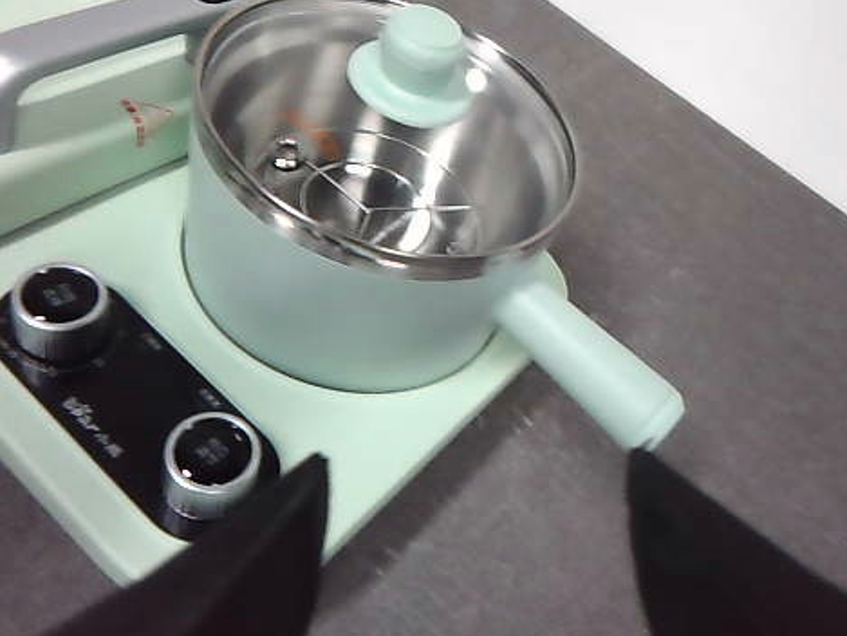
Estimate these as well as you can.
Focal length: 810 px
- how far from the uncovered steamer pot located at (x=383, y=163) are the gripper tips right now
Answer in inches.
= 10.8
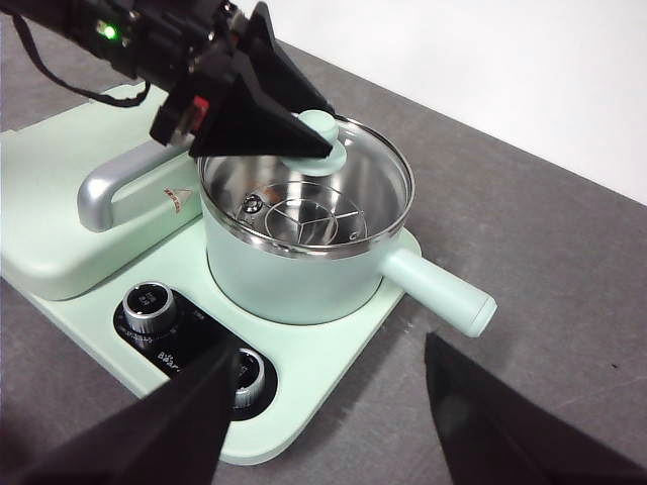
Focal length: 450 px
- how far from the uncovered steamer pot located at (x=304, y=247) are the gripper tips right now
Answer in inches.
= 6.5
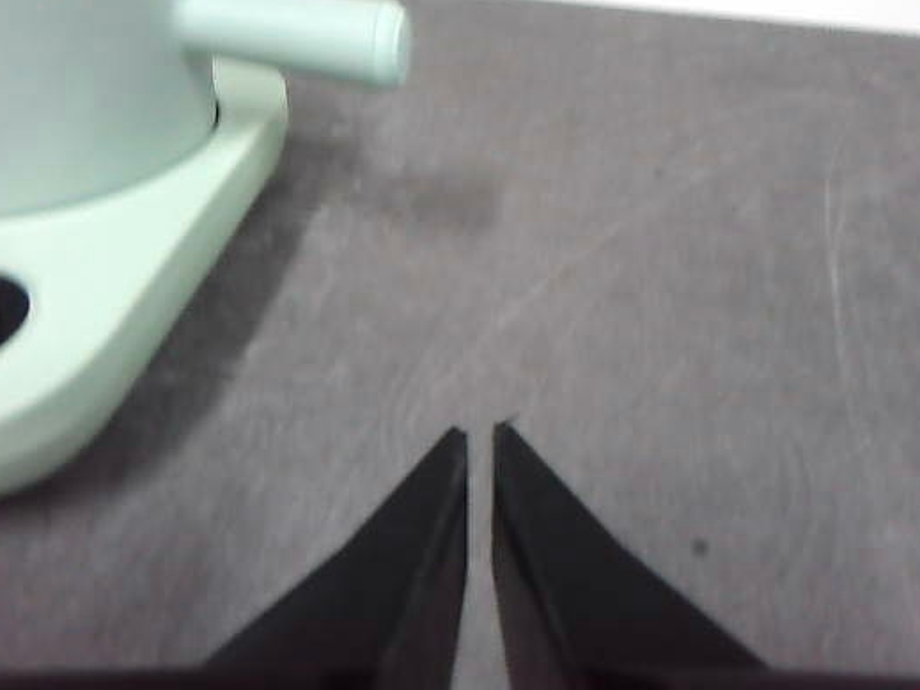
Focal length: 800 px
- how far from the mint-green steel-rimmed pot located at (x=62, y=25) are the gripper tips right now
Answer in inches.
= 8.4
